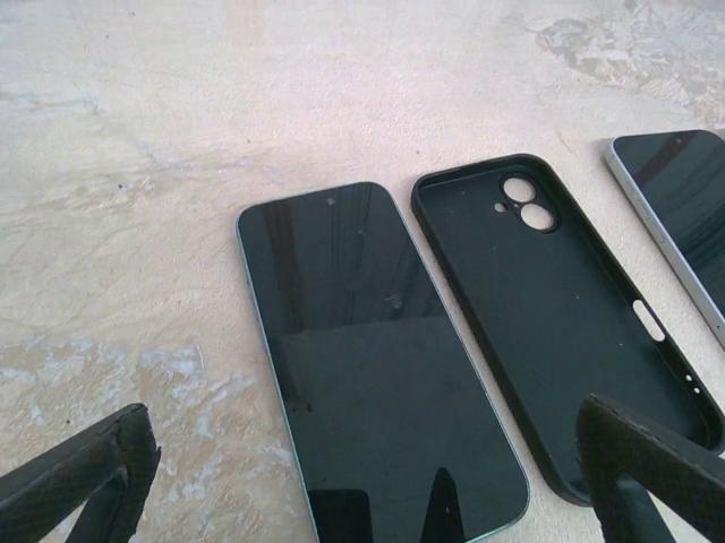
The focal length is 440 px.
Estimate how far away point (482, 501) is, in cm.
14.0
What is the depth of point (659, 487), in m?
0.067
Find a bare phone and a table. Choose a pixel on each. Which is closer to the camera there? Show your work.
Bare phone: pixel (374, 362), depth ≈ 16.1 cm
Table: pixel (170, 136), depth ≈ 22.7 cm
Depths: 16.1 < 22.7
Closer: bare phone
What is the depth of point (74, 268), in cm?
18.2
